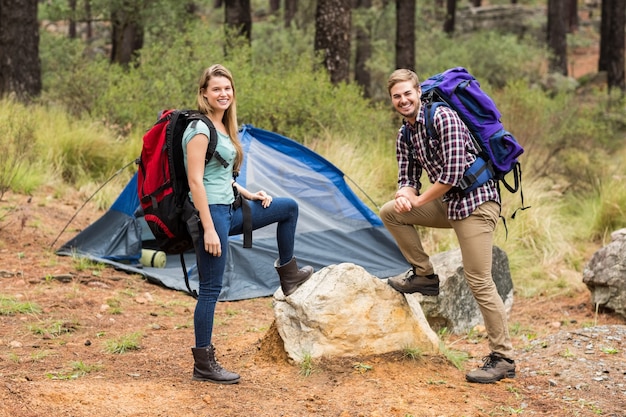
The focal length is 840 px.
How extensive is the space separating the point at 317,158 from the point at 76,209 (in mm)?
2910

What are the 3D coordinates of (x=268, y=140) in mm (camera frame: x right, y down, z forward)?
(-414, -632, 7844)

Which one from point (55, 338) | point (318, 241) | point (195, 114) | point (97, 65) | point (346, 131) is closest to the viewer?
point (195, 114)

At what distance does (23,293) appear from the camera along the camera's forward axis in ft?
21.4

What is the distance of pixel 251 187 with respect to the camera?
747 centimetres

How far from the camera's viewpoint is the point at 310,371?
470cm

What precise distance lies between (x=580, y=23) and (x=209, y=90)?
1356 inches

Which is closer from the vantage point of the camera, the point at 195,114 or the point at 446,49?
the point at 195,114

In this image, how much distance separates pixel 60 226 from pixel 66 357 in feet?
11.9

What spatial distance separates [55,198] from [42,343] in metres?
4.16

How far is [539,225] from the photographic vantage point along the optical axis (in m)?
9.10

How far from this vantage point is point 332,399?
439 centimetres

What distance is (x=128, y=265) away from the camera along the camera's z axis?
7703mm

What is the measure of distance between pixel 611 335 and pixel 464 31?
24.9 metres

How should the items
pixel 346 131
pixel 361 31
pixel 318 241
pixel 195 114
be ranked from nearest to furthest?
pixel 195 114 → pixel 318 241 → pixel 346 131 → pixel 361 31

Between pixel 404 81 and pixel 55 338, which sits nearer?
pixel 404 81

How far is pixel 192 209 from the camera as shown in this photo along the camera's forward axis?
4.21 meters

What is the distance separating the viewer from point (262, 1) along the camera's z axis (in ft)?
127

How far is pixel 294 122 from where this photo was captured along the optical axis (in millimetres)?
10586

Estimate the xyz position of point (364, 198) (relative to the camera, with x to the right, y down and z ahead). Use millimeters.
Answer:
(543, -105, 8891)

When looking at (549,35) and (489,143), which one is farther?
(549,35)

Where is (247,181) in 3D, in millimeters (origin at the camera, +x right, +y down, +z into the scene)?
(-582, -240, 7500)

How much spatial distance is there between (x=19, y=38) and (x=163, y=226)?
864 centimetres
